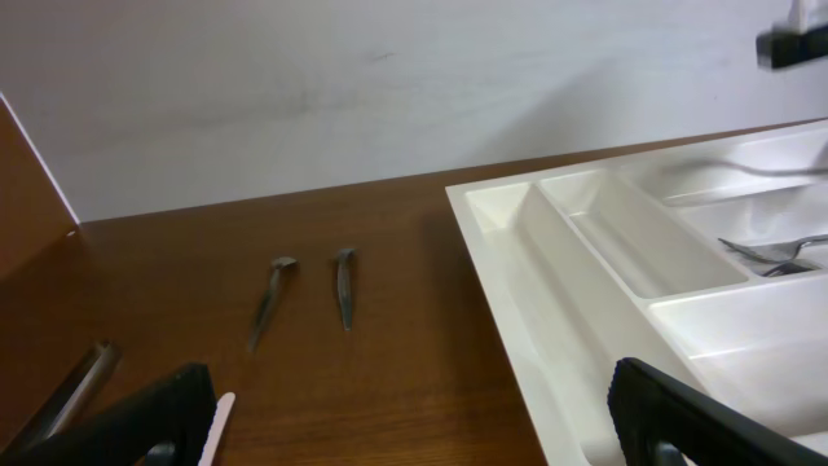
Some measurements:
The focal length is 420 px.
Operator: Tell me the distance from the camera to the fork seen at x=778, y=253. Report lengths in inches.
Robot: I'd estimate 14.1 inches.
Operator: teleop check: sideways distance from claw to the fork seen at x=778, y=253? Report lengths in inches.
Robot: Probably 12.3 inches right.
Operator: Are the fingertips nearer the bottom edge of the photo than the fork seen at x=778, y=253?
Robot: Yes.
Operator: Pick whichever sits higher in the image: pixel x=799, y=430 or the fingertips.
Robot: The fingertips are higher in the image.
